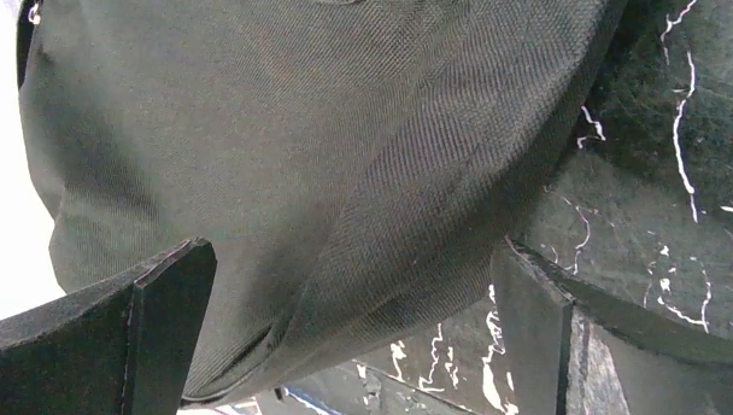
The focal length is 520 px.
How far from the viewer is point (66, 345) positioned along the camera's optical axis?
80 millimetres

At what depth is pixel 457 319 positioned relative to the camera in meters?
0.27

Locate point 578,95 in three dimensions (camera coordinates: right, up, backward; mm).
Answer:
(50, 26, -120)

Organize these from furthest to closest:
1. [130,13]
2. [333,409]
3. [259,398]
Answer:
[259,398] → [333,409] → [130,13]

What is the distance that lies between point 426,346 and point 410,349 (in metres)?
0.01

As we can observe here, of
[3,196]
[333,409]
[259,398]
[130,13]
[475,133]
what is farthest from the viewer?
[3,196]

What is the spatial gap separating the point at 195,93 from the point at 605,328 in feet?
0.62

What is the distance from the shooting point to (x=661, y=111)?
16.0 cm

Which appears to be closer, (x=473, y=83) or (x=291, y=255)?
(x=473, y=83)

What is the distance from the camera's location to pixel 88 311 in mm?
91

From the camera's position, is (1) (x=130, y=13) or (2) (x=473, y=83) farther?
(1) (x=130, y=13)

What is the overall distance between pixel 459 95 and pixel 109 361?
0.09 m

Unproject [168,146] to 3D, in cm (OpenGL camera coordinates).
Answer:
(-8.9, 2.7, -23.4)

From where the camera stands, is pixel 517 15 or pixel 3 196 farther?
pixel 3 196

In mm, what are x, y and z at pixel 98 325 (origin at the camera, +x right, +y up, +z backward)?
(-45, -20, -89)

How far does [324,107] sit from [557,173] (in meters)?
0.09

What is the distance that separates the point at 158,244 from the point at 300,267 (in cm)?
8.7

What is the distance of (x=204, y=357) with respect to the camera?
0.18m

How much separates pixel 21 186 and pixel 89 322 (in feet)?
2.20

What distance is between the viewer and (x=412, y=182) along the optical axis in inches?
4.96

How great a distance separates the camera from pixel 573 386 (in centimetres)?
9.0

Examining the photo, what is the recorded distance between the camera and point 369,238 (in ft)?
0.43

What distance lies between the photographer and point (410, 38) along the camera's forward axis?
0.481ft
